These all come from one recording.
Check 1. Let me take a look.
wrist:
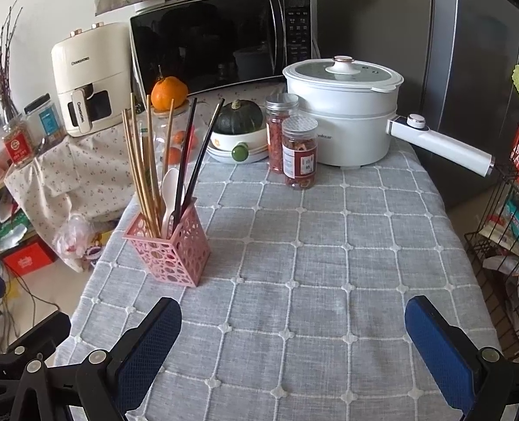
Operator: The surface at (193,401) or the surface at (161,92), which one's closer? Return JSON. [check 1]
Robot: {"value": "surface at (193,401)"}
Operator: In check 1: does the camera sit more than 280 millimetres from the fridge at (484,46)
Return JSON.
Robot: {"value": true}
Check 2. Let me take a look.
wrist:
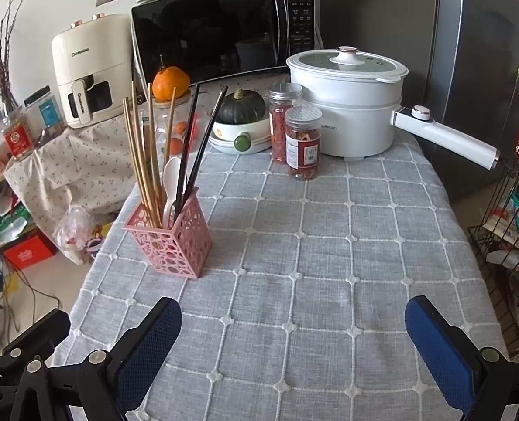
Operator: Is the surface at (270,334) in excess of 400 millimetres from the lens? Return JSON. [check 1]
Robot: {"value": false}
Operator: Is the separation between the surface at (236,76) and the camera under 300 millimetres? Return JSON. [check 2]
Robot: {"value": false}
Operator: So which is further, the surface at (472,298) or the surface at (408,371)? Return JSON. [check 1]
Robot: {"value": "surface at (472,298)"}
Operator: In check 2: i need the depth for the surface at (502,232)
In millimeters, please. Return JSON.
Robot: {"value_mm": 349}
